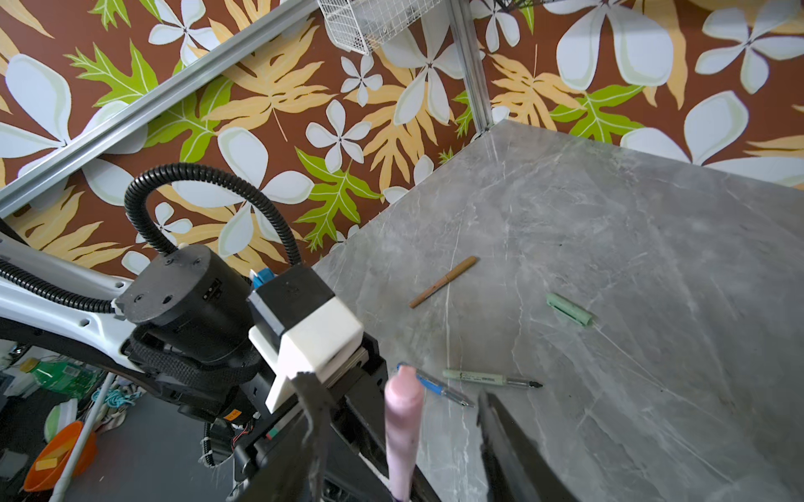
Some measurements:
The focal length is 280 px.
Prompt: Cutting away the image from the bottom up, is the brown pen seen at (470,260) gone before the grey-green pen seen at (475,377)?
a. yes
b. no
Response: b

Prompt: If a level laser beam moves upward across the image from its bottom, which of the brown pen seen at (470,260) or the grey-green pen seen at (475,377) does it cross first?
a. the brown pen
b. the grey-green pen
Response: b

